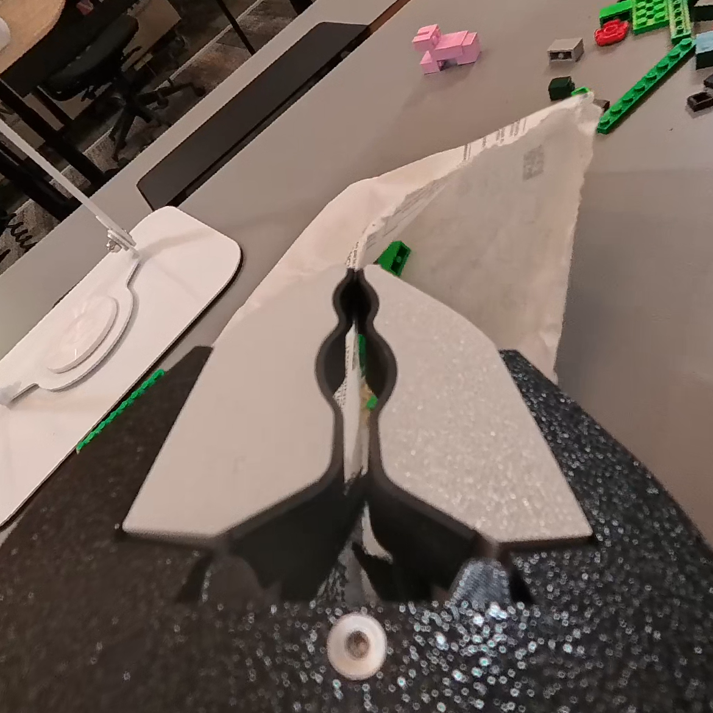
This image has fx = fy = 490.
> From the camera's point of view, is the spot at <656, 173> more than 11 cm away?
yes
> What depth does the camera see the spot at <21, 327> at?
about 41.6 cm
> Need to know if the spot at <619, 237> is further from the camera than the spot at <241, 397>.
yes
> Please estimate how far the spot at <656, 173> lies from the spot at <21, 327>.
about 46.8 cm
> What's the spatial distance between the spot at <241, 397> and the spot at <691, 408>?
about 13.8 cm
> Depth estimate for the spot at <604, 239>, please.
about 19.4 cm
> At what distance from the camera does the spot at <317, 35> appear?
about 46.2 cm
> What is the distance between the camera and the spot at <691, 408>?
about 15.2 cm
